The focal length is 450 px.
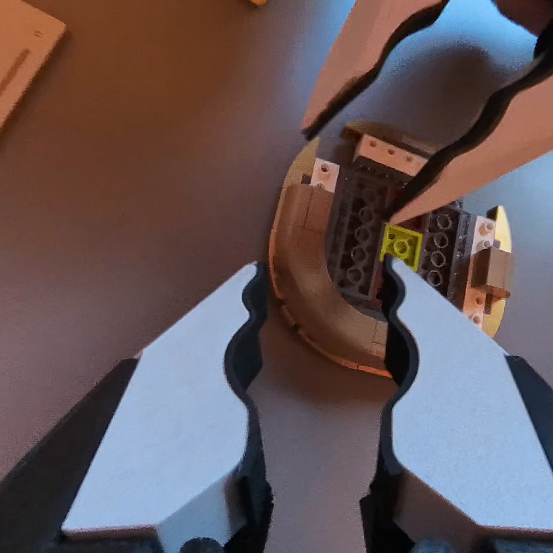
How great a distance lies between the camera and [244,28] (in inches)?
7.50

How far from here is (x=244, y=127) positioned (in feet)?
0.595

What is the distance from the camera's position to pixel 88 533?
0.211ft

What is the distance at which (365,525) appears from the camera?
0.157 m

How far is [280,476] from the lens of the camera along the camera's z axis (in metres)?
0.156

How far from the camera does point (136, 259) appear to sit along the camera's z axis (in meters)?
0.163

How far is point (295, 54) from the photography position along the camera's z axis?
0.193 meters

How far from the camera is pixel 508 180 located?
0.660 feet

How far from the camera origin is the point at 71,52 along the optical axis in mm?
175
